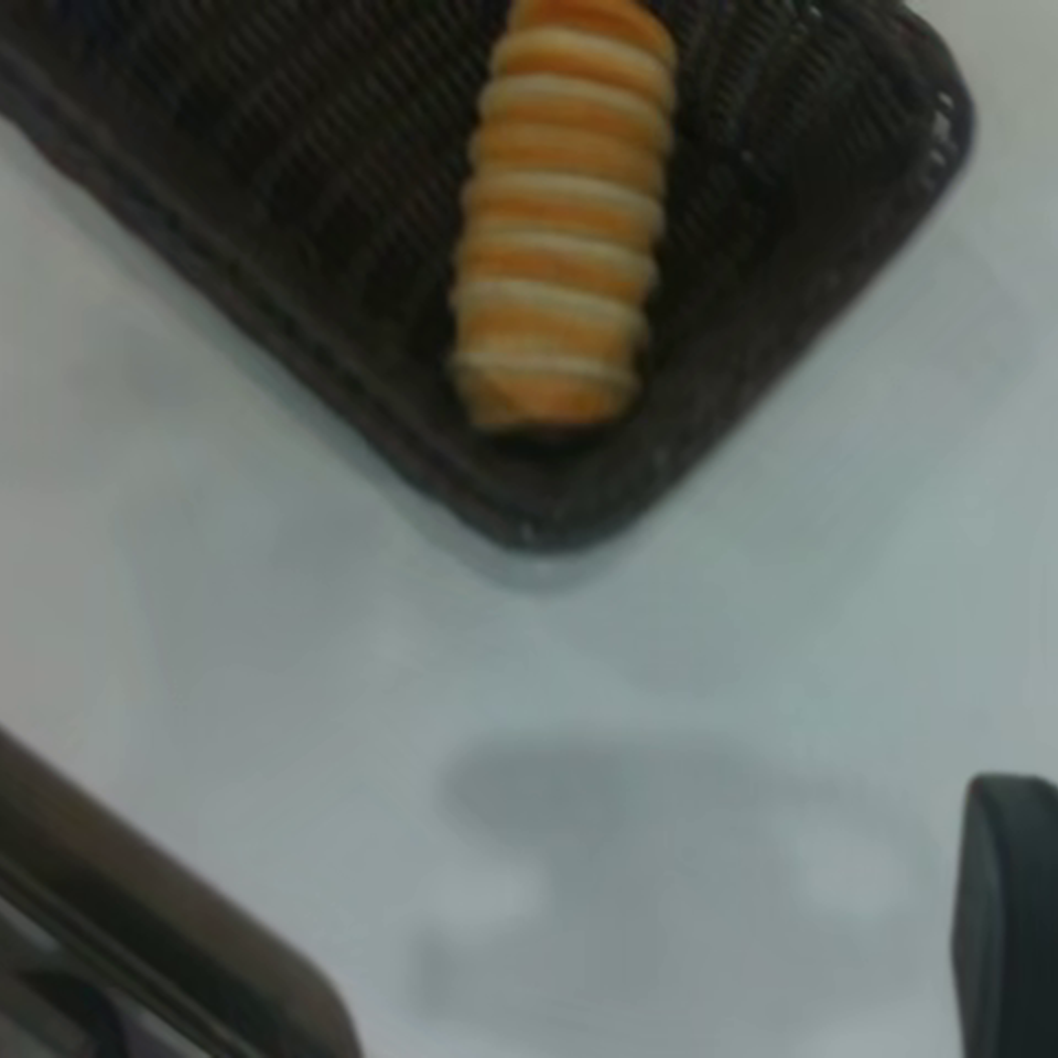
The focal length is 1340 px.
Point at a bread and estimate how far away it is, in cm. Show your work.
Pixel: (563, 199)
Edges: (464, 204), (661, 228)
Apparent span = sqrt((661 - 464)**2 + (228 - 204)**2) = 198 px
True span ~ 6.2 cm
Distance = focal length * true span / apparent span = 1340 * 6.2 / 198 = 42.0 cm
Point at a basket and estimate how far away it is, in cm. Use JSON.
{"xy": [278, 142], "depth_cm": 45.7}
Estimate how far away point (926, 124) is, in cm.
38.7
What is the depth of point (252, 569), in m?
0.440
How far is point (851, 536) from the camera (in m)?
0.466
